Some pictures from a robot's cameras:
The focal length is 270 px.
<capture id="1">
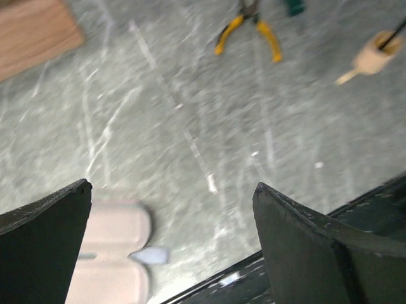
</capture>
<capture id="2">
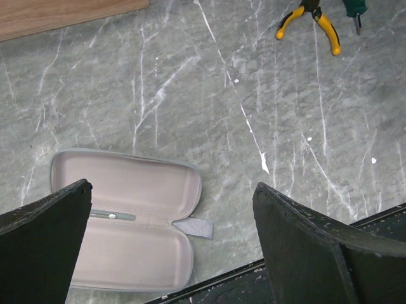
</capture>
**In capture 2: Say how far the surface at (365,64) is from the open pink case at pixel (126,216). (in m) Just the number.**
0.47

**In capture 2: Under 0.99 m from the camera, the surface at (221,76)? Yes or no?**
Yes.

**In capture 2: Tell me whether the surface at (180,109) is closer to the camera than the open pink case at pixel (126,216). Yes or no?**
No.

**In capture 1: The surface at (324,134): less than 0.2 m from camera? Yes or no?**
No.

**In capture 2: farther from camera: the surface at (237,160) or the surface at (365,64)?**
surface at (365,64)

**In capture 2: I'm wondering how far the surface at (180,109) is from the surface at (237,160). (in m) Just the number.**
0.11

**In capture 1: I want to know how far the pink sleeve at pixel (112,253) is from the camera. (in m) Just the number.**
0.38

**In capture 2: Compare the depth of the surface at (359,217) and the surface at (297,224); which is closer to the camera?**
surface at (297,224)

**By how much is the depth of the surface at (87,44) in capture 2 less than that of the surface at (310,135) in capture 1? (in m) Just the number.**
0.06

